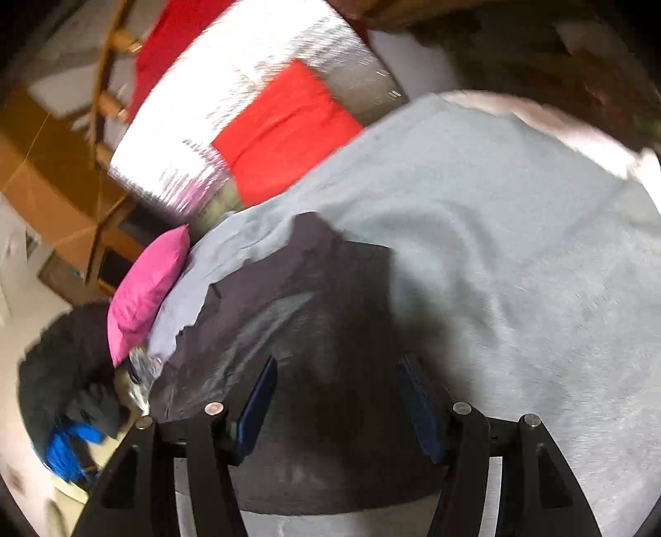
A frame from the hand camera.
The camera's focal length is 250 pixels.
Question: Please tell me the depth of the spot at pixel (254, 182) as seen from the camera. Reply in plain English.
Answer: From where the picture was taken, the spot at pixel (254, 182) is about 617 mm away.

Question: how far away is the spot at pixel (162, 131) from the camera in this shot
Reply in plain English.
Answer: Seen from the camera, the spot at pixel (162, 131) lies at a depth of 587 mm.

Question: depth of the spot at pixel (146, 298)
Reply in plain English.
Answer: From the lens, the spot at pixel (146, 298) is about 491 mm away.

